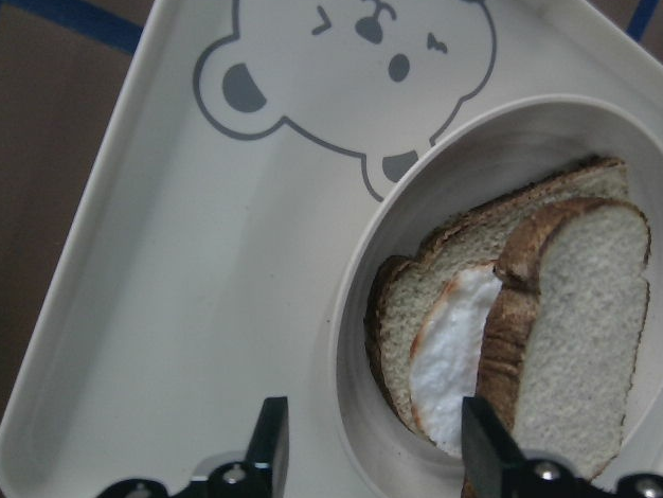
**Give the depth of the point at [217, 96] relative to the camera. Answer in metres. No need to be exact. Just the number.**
0.19

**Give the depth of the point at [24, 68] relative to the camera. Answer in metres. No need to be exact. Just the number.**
0.18

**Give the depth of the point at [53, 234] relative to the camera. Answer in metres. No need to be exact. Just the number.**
0.19

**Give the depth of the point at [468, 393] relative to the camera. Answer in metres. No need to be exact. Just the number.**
0.22

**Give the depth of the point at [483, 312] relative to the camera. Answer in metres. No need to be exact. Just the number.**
0.21

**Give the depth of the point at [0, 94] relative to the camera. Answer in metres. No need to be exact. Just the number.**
0.18

